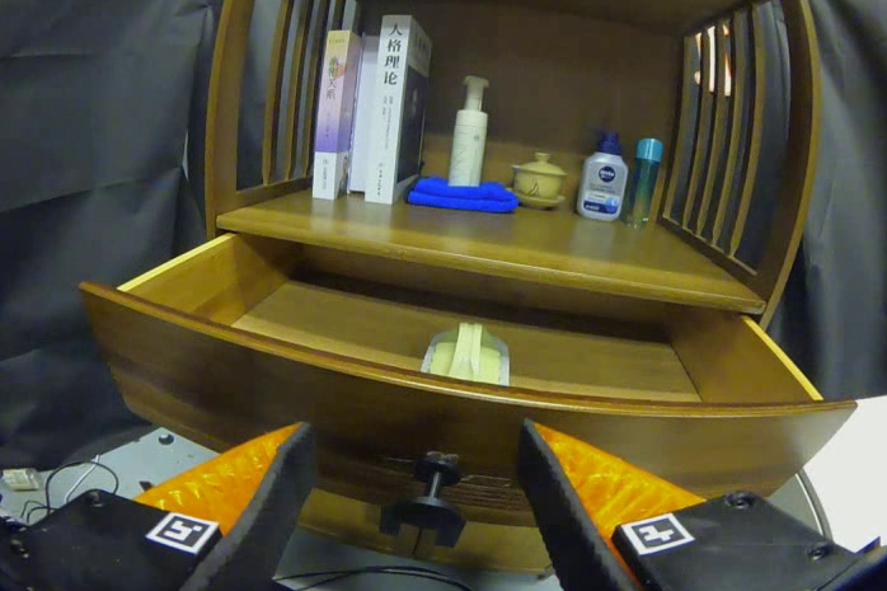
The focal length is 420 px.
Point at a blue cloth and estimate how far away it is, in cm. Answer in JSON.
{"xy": [487, 197], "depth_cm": 49.8}
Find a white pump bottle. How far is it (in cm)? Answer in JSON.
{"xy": [470, 118], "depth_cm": 51.6}
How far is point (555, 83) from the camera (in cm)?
56.5
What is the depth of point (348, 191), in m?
0.519
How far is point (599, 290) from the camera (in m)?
0.295
